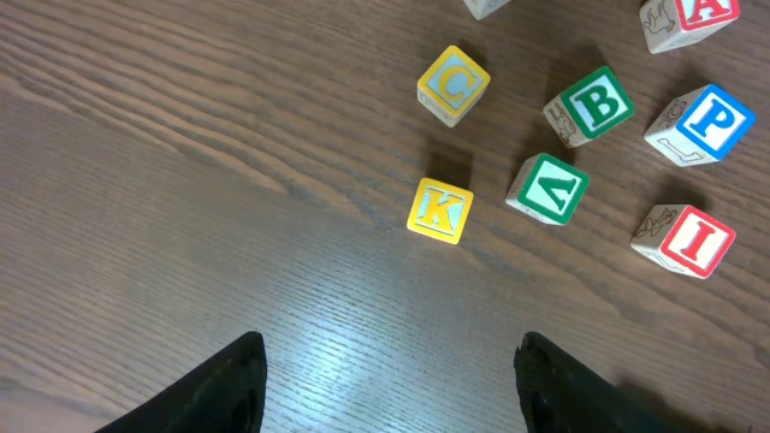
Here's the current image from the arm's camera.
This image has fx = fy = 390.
If the green-faced cube at (592,107) were nudged slightly to the left from the camera's view, would the green-faced cube at (592,107) and the yellow cube at (442,200) end up closer together or further apart? -> Closer together
Pushing it away from the image centre, which direction does the green-faced cube at (592,107) go: right or left? -> Right
Counting pixel columns from the left edge, does the yellow cube at (442,200) sit in a higher-numbered column than the red-faced cube at (682,239)? -> No
To push the red-faced cube at (682,239) off the farther of the photo's left and right edges, which side of it do I poke, left or right? -> Right
